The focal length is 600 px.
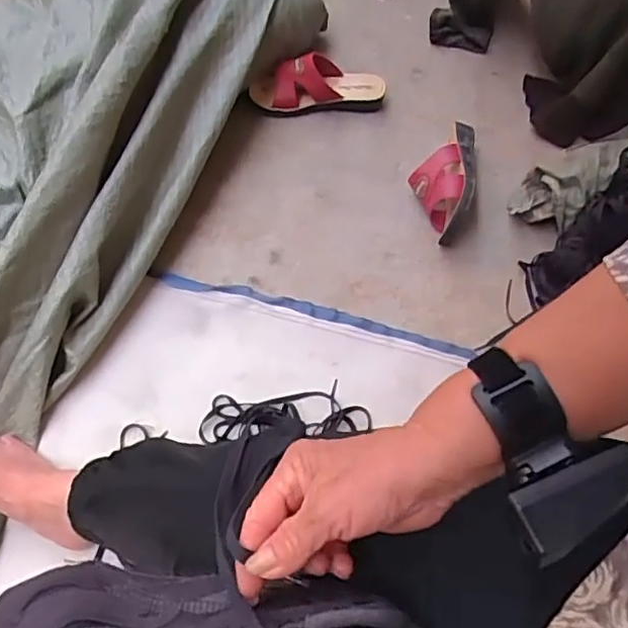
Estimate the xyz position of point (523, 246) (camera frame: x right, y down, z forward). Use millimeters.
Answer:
(325, -106, 933)

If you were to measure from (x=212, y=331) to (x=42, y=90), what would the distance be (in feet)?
1.411

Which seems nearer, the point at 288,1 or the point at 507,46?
the point at 288,1

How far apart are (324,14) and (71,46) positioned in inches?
18.23

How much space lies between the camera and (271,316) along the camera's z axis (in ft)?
2.800

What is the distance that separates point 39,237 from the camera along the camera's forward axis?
720mm

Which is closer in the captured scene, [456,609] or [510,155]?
[456,609]

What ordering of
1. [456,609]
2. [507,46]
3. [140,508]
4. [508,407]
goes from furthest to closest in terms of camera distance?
[507,46] → [140,508] → [456,609] → [508,407]

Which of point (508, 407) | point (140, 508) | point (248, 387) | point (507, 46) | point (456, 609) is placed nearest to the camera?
point (508, 407)

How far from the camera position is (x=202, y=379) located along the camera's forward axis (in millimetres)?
800

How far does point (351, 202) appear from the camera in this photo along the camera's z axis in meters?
0.968

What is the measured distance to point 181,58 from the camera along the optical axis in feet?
3.009

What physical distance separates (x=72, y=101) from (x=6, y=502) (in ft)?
1.759

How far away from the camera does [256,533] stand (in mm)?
330

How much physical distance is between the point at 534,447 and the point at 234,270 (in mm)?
633

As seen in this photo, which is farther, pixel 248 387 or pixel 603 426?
pixel 248 387

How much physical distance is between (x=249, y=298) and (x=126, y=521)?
0.392 meters

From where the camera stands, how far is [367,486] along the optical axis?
30.5 cm

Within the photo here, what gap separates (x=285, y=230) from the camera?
917mm

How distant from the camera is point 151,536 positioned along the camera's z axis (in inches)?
20.09

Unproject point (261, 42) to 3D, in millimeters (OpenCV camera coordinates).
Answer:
(-88, -454, 978)

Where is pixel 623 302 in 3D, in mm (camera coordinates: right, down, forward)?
(153, -6, 300)

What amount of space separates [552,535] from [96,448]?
0.606 meters
